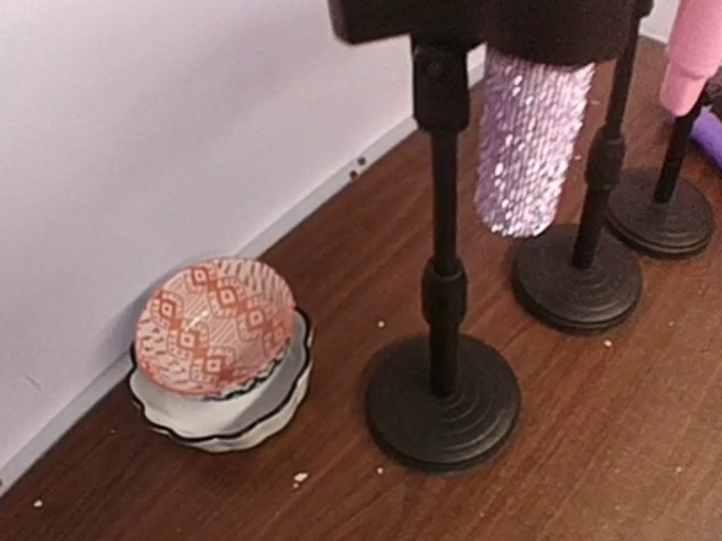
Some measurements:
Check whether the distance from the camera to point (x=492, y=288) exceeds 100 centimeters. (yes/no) no
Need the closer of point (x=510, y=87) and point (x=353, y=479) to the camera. point (x=510, y=87)
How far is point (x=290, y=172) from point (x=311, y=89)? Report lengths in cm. around 8.3 centimeters
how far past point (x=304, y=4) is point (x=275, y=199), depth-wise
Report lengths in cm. around 8.4 centimeters
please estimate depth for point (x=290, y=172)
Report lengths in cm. around 56.8 centimeters
